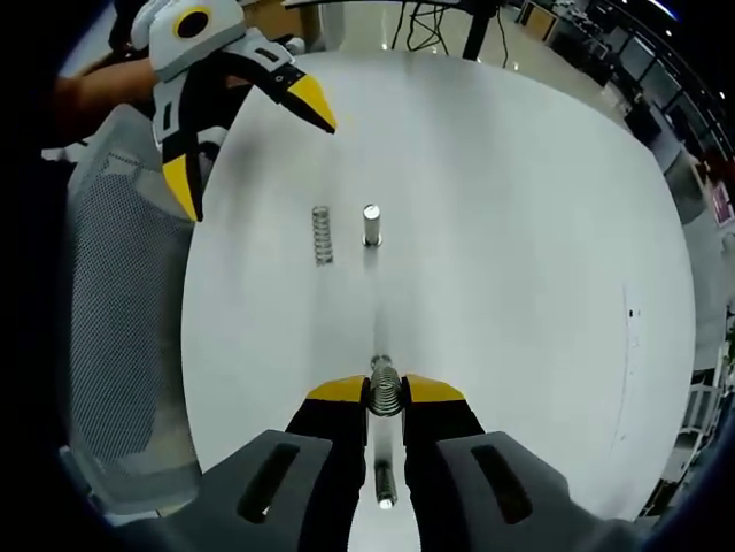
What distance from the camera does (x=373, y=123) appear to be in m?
0.26

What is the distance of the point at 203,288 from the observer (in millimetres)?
203

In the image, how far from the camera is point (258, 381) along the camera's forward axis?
7.24 inches

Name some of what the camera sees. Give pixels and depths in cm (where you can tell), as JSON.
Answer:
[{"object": "loose spring", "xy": [323, 236], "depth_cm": 21.6}, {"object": "grey mesh chair", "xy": [116, 323]}, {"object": "bare pin", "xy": [370, 225], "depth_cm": 17.4}]

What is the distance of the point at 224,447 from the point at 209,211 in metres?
0.26

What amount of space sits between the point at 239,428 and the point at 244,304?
0.12 metres

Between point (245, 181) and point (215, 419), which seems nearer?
point (215, 419)

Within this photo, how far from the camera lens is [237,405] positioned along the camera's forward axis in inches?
6.95

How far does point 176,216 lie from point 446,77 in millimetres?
448

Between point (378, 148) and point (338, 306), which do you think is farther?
point (378, 148)

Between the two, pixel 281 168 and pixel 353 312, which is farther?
pixel 281 168

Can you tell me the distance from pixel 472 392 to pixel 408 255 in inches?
5.39

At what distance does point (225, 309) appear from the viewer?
0.20 meters

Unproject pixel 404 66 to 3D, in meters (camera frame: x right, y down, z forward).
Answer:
(0.046, -0.342, 0.296)

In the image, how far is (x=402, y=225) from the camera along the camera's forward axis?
0.726 feet

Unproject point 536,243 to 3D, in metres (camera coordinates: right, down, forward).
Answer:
(0.173, -0.032, 0.223)

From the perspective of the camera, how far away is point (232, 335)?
7.60 inches

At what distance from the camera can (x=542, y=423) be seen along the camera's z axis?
0.574 feet
